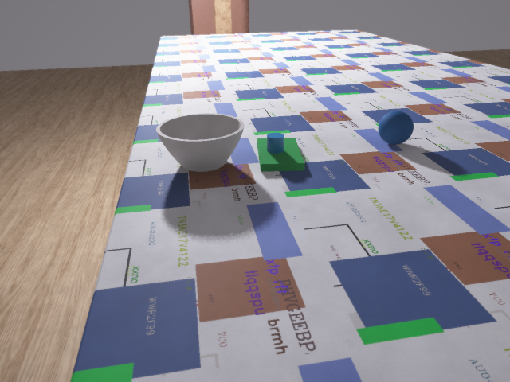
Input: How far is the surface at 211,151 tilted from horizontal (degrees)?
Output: 65
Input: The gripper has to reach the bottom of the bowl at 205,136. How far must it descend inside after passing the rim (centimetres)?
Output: 3.7
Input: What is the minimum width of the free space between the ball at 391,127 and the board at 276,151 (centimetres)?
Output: 9.9
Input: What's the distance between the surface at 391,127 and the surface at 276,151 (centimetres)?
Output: 13.9
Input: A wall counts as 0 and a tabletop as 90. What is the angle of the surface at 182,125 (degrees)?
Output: 21
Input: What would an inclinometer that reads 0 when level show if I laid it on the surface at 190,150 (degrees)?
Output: 67
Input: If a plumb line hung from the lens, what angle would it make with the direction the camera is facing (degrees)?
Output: 62
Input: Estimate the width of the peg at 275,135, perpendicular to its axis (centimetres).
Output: 1.9
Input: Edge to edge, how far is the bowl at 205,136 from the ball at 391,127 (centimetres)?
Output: 16.6
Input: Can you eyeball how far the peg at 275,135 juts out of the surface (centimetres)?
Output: 1.7
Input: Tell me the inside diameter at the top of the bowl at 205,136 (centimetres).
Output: 8.4
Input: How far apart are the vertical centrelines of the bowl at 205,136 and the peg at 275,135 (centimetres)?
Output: 8.1
